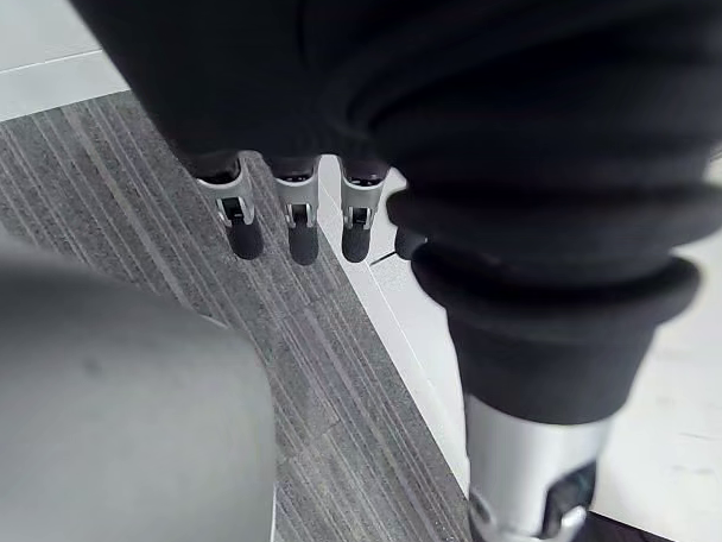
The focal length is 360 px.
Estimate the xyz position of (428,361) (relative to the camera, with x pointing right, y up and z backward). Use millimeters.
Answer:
(124, -165, -645)

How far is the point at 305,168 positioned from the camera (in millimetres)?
135

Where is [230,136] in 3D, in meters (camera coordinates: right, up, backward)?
(-0.028, 0.029, -0.081)

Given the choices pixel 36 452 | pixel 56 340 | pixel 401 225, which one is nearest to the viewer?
pixel 401 225

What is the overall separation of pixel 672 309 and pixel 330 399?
23.23 inches

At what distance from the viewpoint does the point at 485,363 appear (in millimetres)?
63

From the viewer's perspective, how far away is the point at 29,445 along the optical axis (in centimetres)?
10.7

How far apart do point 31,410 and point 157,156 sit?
52.0cm

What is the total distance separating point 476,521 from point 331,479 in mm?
591

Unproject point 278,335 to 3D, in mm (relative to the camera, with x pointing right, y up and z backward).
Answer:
(-133, -106, -593)

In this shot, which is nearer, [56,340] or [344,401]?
[56,340]

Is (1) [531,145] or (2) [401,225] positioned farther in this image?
(2) [401,225]

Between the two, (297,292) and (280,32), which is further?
(297,292)

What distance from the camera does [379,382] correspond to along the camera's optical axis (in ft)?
2.127

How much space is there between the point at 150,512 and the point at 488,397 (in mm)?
132

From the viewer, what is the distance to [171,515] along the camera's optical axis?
5.36 inches

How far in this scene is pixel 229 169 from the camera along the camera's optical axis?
125 mm

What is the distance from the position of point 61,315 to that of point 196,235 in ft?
1.439

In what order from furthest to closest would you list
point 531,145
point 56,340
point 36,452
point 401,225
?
point 56,340
point 36,452
point 401,225
point 531,145

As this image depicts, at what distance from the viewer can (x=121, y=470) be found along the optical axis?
0.124 metres

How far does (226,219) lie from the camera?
0.153m

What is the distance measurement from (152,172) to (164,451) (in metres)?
0.505

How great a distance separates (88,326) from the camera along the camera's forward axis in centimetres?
14.8
